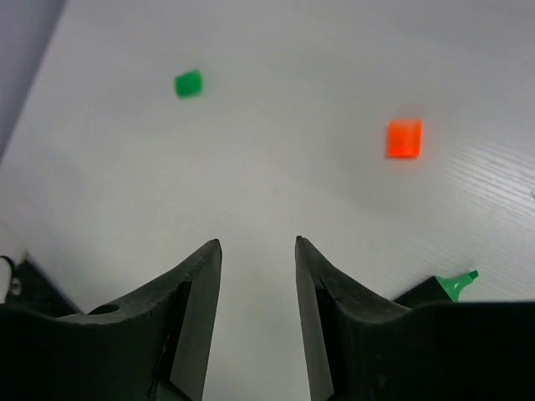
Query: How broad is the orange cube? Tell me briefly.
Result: 27 mm or so.
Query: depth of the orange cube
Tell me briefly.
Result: Around 286 mm.
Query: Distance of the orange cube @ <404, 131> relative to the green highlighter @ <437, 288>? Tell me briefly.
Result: Roughly 133 mm in a straight line.
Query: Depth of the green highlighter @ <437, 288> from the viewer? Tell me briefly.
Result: About 255 mm from the camera.
